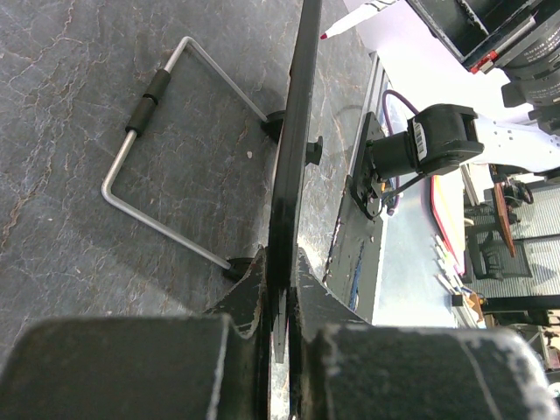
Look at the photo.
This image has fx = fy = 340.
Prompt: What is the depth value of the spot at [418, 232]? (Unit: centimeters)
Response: around 70.0 cm

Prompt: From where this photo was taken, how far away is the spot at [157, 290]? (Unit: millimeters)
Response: around 207 mm

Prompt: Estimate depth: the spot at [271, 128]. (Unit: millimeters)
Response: around 334 mm

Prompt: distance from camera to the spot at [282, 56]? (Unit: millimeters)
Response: around 388 mm

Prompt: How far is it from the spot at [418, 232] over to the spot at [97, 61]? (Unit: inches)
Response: around 25.3 in

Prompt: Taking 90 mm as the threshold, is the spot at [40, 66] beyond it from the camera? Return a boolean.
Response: true

